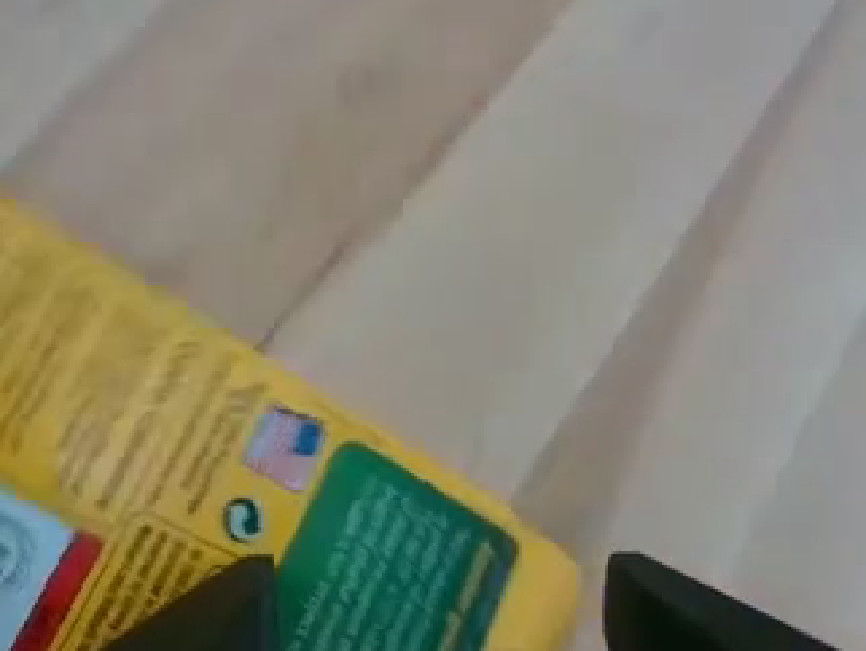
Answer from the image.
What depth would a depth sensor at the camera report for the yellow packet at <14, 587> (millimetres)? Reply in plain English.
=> 105 mm from the camera.
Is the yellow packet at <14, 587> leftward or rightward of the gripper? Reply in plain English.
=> Should be left.
